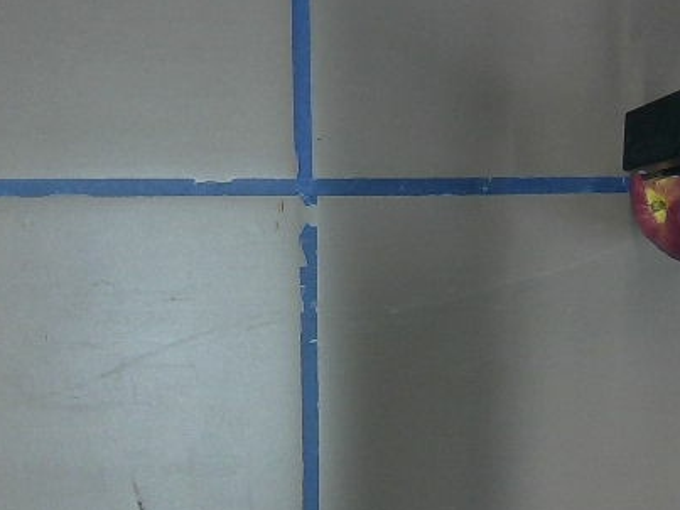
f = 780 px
camera range to the point at (444,298): 461mm
the point at (43,387) camera distance: 470mm
the point at (319,446) depth estimate: 477mm
measured depth of the point at (534,304): 462mm
Euclidean the point at (564,257)–the point at (613,298): 40mm
viewer distance to the point at (270,141): 446mm
the point at (613,298) depth estimate: 462mm
Euclidean distance the point at (43,387) to the point at (444,298): 241mm
